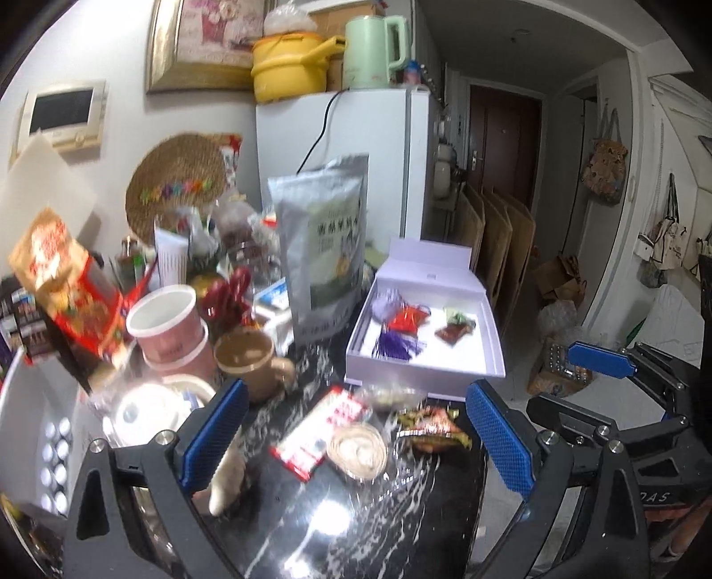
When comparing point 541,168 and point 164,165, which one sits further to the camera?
point 541,168

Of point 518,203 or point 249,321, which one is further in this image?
point 518,203

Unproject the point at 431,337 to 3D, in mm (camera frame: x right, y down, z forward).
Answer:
(134, 64, 464)

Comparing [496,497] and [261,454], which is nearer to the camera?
[261,454]

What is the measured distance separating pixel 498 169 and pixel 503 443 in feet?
11.937

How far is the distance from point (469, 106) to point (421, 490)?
356.6 centimetres

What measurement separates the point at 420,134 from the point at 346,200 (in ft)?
1.106

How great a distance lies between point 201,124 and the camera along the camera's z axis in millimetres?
551

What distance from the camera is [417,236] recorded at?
0.704m

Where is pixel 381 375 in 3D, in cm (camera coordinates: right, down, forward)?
(3.6, 10.1, 36.4)

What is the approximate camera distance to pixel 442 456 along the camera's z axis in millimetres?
285

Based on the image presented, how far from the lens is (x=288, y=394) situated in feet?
1.204

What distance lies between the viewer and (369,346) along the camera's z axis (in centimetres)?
44.3

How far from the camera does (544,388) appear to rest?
109.3 centimetres

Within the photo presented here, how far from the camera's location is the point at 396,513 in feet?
0.742

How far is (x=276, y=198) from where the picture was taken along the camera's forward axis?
0.309 m

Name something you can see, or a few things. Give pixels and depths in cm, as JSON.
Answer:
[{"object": "red-and-white packet", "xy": [321, 432], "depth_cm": 30.8}]

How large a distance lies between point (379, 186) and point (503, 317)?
619 millimetres
